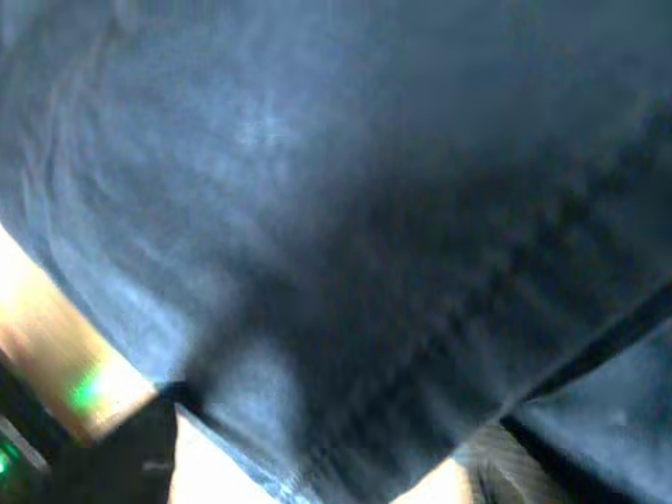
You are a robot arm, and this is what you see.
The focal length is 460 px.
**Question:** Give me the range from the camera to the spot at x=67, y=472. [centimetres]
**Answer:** 5.8 cm

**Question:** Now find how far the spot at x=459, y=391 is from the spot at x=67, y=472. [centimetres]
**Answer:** 6.0 cm

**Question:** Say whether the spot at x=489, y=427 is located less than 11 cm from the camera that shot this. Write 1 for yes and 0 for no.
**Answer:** 1

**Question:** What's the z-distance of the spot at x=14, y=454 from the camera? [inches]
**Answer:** 10.7 in

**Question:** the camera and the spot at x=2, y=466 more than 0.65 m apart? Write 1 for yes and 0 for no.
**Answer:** 0

